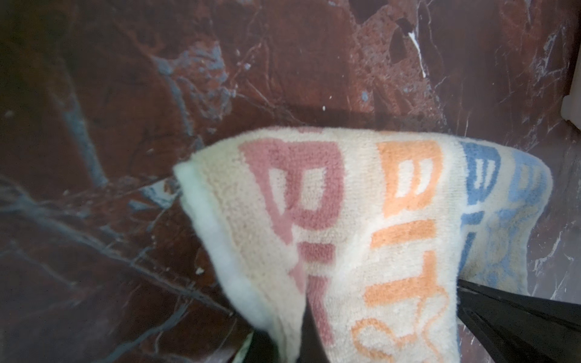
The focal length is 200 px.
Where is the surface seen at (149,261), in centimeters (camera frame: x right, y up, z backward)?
(-5.2, -2.8, -7.6)

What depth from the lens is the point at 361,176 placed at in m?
0.089

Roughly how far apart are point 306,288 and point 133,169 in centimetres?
8.1

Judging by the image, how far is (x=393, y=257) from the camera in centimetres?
10.8

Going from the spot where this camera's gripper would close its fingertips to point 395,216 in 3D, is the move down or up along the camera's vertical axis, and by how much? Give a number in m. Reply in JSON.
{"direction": "up", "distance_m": 0.034}

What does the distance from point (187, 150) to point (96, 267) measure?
4.8 cm

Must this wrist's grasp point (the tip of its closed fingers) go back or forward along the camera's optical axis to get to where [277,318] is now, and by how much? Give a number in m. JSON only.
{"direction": "back", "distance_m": 0.024}

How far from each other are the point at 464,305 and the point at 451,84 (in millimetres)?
142

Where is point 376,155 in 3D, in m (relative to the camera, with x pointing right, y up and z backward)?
(0.040, 0.011, -0.093)

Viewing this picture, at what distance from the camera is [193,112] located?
77 millimetres

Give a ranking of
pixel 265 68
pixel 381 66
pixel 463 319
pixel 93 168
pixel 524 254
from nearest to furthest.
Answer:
pixel 93 168 < pixel 265 68 < pixel 381 66 < pixel 463 319 < pixel 524 254

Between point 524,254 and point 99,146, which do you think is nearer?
point 99,146

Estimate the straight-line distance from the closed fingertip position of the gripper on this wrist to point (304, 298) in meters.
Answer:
0.014

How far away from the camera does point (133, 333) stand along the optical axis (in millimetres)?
76

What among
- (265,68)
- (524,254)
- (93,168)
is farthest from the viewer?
(524,254)

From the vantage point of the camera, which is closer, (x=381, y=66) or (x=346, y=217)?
(x=346, y=217)

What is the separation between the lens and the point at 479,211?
0.137 meters

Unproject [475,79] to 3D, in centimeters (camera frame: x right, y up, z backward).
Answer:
(14.0, 7.1, -15.3)

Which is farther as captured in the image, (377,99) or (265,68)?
(377,99)

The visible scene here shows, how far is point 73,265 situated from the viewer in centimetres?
6.7

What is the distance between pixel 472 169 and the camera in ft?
0.391

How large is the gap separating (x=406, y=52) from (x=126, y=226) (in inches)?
6.28

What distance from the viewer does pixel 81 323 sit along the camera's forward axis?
69 mm

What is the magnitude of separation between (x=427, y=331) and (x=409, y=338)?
1.2 centimetres

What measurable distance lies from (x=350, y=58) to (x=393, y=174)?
59 mm

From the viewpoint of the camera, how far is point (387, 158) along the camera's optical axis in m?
0.095

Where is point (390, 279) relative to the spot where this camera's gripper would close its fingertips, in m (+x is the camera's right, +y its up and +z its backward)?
(0.055, 0.001, -0.015)
